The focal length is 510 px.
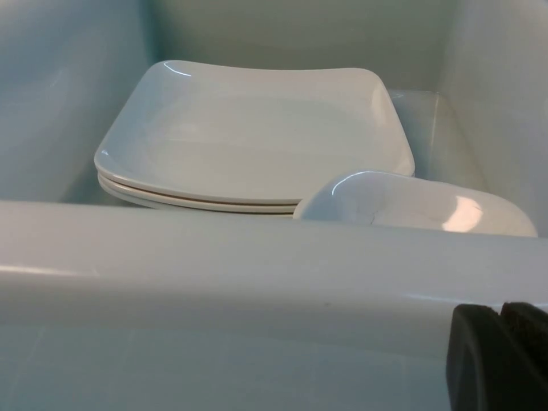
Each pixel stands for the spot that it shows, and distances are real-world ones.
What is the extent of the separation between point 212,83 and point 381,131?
0.169 metres

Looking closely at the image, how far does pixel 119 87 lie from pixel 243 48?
0.145 metres

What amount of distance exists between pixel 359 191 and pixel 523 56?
175mm

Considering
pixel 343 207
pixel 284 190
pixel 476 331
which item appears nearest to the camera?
pixel 476 331

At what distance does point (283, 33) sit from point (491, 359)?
51.3 cm

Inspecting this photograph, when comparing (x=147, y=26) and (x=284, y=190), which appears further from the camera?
(x=147, y=26)

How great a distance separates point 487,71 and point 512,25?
0.052 meters

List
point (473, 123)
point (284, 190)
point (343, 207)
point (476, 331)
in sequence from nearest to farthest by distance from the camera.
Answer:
1. point (476, 331)
2. point (343, 207)
3. point (284, 190)
4. point (473, 123)

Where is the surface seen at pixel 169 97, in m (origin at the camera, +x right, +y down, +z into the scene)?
(-0.095, -0.099, 0.476)

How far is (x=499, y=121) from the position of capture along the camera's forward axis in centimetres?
40.9

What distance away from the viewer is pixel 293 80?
503mm

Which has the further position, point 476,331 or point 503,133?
point 503,133

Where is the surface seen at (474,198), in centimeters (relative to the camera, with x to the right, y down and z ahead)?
(12.0, -0.4, 30.5)

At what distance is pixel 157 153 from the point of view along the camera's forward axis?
0.419 m

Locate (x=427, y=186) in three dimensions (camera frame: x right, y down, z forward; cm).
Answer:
(9.7, -1.2, 32.0)

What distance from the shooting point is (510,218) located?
0.937 ft

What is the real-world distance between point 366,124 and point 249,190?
136 millimetres

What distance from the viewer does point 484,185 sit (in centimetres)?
42.2

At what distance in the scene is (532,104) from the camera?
1.168 feet

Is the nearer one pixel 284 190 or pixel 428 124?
pixel 284 190

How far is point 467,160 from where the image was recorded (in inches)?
18.06

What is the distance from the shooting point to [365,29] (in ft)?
1.809

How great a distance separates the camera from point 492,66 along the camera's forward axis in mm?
436
